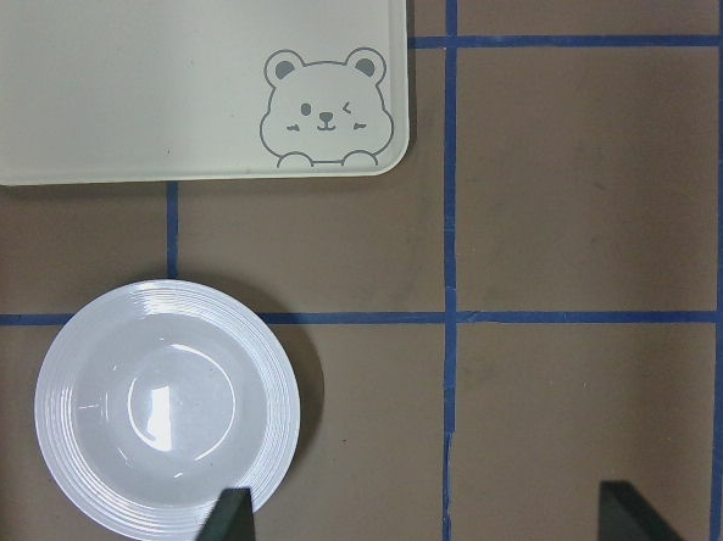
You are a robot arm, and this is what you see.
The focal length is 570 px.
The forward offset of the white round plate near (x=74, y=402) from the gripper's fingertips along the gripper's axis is 31.5 cm.
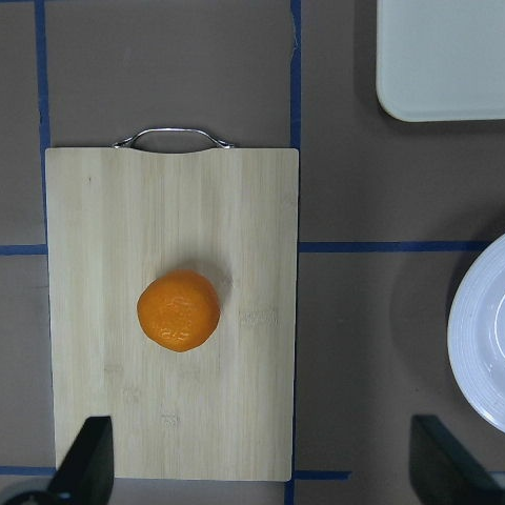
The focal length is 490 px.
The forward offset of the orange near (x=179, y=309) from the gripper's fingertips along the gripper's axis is 24.7 cm.
